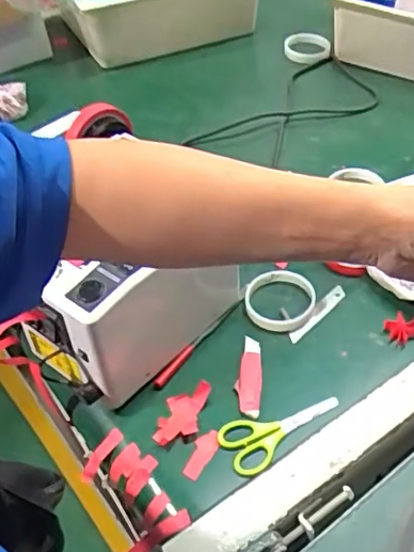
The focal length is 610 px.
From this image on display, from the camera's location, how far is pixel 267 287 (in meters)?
0.749

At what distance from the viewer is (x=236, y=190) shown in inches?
13.41

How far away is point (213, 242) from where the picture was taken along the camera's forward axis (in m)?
0.351

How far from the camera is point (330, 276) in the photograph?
2.470ft

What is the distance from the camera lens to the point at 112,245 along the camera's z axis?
14.30 inches

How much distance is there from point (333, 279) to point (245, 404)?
0.213 m

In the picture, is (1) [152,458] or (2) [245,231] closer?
(2) [245,231]

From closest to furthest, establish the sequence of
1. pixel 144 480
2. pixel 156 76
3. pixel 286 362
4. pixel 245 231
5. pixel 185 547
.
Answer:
pixel 245 231 → pixel 185 547 → pixel 144 480 → pixel 286 362 → pixel 156 76

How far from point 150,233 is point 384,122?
0.768 m

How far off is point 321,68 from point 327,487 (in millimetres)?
808

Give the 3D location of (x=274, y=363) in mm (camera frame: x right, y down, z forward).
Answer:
(76, 98, 673)

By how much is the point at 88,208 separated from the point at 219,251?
0.076 meters

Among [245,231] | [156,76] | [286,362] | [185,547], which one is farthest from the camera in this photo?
[156,76]

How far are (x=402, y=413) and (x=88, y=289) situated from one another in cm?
34.0

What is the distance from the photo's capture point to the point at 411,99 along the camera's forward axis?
3.531 feet

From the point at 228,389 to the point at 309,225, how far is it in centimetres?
35.7

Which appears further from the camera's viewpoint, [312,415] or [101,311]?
[312,415]

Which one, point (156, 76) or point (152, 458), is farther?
point (156, 76)

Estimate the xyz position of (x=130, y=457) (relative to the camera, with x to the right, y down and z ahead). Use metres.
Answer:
(-0.076, 0.183, 0.608)

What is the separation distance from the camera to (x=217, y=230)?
0.345m

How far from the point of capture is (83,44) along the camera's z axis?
115.6cm

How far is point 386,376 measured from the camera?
0.645 meters

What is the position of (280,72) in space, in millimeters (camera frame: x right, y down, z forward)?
(141, -384, 1189)
